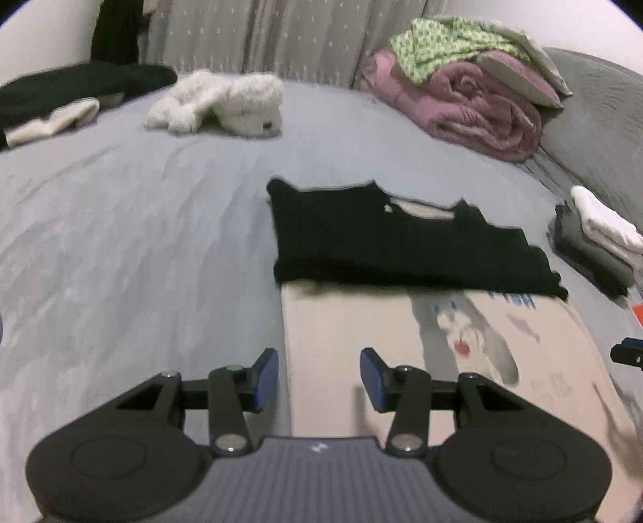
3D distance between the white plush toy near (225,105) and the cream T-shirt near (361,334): 43.3 cm
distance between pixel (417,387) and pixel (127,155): 46.2 cm
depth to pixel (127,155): 34.6 cm
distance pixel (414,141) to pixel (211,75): 51.0 cm
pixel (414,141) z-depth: 68.7 cm
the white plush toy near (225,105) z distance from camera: 41.8 cm
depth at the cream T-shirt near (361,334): 20.7 cm
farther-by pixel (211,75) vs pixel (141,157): 13.0 cm
